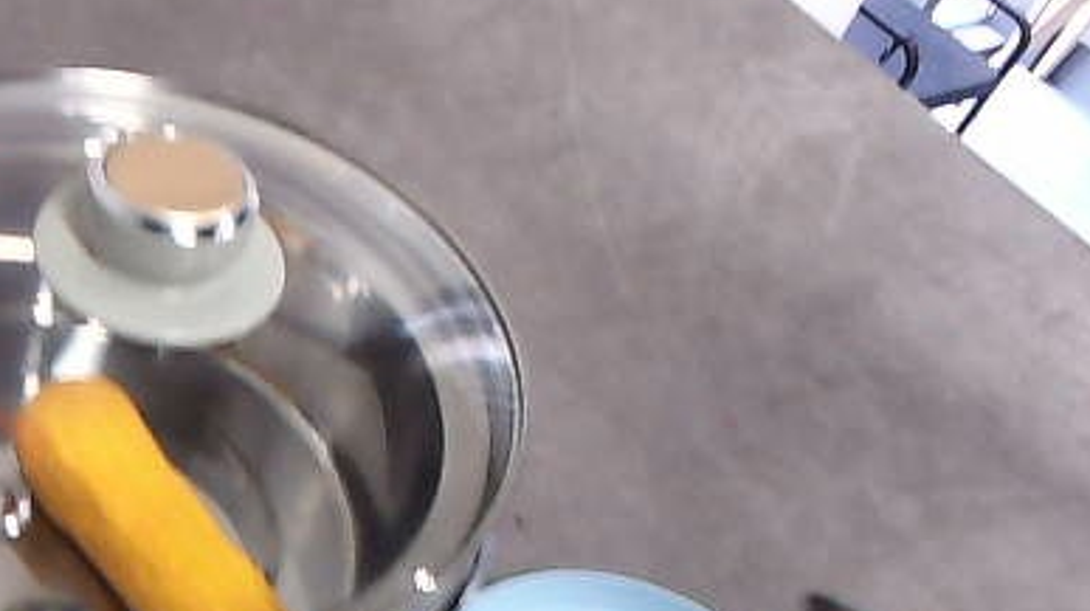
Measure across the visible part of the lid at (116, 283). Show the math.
Physical size: about 18.3 cm
Edges: (36, 595), (167, 85)
Size in the image = sqrt((167 - 36)^2 + (595 - 85)^2) = 527 px
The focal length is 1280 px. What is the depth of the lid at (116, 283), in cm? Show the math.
Distance from the camera = focal length * physical size / size in the image = 1280 * 18.3 / 527 = 44.4 cm
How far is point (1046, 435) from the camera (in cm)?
74.9
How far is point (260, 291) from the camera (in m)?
0.36
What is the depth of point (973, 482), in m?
0.70
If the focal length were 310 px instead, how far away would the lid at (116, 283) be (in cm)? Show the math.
Distance from the camera = focal length * physical size / size in the image = 310 * 18.3 / 527 = 10.8 cm
